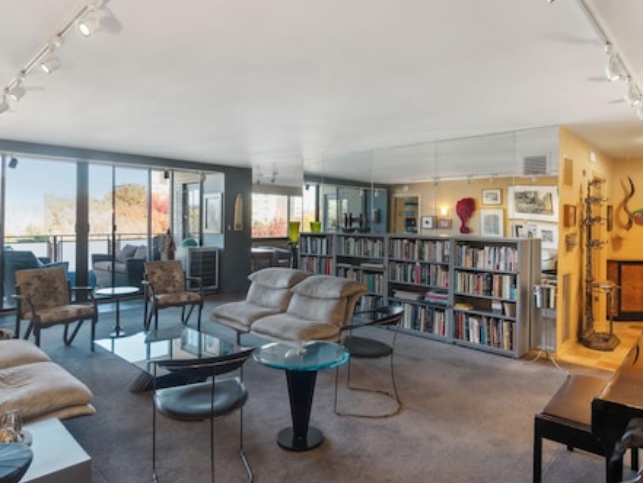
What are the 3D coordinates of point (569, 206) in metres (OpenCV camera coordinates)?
(2.80, -0.40, 4.78)

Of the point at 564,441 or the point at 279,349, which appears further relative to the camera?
the point at 279,349

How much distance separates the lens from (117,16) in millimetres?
2337

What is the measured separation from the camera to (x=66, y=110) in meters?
4.40

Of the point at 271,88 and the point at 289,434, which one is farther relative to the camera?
the point at 271,88

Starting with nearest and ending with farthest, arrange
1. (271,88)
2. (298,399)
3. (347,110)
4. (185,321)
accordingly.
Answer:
(298,399) < (271,88) < (347,110) < (185,321)

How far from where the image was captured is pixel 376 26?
2.35 metres

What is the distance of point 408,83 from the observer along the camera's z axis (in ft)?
10.9

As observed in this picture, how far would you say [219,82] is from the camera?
340 cm

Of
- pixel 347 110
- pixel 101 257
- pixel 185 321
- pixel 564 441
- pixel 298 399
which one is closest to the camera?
pixel 564 441

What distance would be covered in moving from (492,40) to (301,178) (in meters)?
5.88

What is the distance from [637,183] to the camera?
6364 mm

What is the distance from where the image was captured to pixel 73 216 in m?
6.96

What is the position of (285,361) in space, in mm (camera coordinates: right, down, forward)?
(-216, 721, 2704)

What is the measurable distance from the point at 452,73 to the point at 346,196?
3638mm

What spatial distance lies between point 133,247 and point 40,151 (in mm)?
2167

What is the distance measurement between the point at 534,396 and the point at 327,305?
1.98 metres

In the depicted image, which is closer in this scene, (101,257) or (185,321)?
(185,321)

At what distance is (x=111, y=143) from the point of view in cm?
631

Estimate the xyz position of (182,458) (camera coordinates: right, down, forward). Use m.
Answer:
(-0.82, 1.28, 2.70)

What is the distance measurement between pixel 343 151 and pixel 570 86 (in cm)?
369

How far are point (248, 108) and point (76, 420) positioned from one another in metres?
2.90

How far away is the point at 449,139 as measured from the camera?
545 centimetres
